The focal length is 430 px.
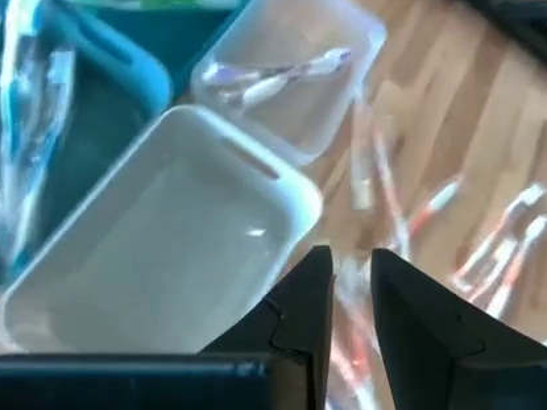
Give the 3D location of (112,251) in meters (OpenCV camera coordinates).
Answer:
(-0.128, 0.037, 0.355)

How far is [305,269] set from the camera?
89mm

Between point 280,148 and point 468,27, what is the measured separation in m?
0.392

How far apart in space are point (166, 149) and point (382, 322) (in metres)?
0.299

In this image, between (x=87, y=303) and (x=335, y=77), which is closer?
(x=87, y=303)

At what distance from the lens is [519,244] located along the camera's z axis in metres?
0.464

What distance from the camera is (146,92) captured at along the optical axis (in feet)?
1.187

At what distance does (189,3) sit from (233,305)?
27.7cm

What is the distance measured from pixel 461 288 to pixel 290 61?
0.301 metres

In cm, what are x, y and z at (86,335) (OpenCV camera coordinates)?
(-13.8, 9.7, 33.1)

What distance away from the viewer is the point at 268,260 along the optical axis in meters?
0.380

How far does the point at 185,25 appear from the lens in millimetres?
412

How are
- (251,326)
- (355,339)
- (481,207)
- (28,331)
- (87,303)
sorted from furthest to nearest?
1. (481,207)
2. (355,339)
3. (87,303)
4. (28,331)
5. (251,326)

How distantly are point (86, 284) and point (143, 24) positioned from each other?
0.749 feet

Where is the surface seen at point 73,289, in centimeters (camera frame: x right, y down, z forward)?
(-15.0, 6.4, 33.6)

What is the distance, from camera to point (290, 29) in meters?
0.464

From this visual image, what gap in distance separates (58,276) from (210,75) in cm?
18.7

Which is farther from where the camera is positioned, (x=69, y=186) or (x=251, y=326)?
(x=69, y=186)

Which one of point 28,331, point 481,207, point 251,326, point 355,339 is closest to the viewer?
point 251,326

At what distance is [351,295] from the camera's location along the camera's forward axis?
39.5cm

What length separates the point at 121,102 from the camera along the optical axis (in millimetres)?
385

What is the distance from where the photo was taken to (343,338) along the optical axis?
0.378 meters

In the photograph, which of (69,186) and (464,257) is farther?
(464,257)
